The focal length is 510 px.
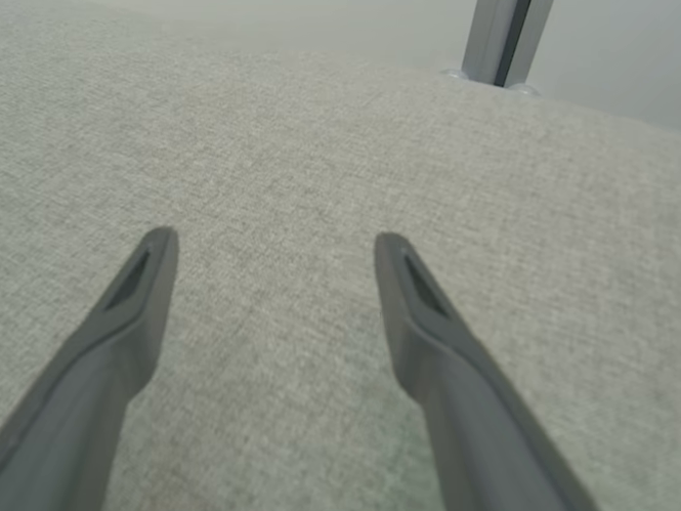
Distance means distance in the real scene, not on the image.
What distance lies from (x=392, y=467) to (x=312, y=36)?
21.75 inches

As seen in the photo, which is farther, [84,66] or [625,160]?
[84,66]

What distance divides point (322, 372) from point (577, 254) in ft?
0.278

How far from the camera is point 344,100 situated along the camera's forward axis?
22.1 cm

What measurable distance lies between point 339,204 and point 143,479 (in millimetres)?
95

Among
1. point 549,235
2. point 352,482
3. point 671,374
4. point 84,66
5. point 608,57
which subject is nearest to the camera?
point 352,482

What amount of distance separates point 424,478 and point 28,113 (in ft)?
0.639

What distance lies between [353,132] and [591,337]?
110mm

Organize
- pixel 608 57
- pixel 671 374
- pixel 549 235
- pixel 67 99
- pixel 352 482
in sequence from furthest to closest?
pixel 608 57
pixel 67 99
pixel 549 235
pixel 671 374
pixel 352 482

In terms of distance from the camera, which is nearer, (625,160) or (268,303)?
(268,303)

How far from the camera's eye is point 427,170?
17.9cm

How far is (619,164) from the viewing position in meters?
0.196

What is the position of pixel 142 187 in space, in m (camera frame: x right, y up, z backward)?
(-0.064, 0.022, -0.157)

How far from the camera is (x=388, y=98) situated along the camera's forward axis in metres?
0.228

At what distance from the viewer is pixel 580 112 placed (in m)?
0.234

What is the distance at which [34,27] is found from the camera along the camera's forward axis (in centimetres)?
27.4

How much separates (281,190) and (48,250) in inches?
2.83

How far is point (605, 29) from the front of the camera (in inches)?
17.95

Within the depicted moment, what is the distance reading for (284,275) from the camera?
13.4 centimetres

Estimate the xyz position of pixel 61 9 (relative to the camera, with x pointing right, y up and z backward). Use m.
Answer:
(-0.190, 0.168, -0.311)

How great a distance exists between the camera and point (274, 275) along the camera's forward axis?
0.440ft

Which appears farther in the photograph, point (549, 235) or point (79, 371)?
point (549, 235)

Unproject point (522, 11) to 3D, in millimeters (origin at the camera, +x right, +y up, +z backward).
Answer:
(173, 233, -483)
